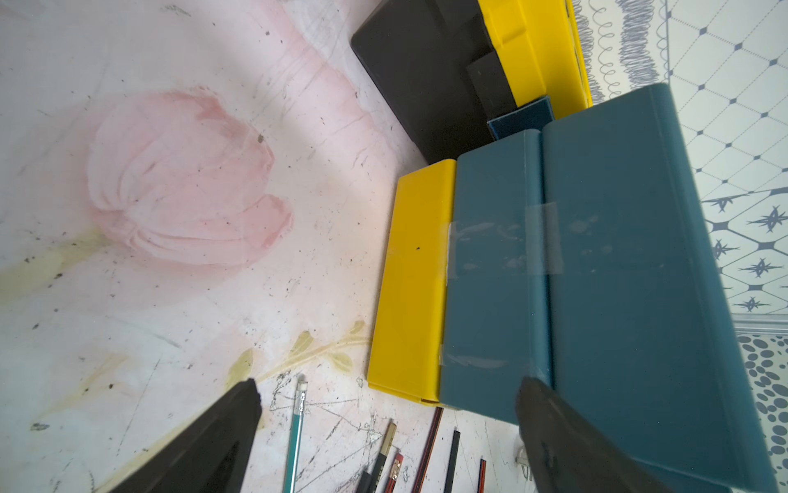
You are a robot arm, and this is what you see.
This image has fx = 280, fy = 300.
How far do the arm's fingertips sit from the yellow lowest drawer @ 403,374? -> Approximately 13.9 cm
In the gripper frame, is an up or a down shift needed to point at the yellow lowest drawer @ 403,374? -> Down
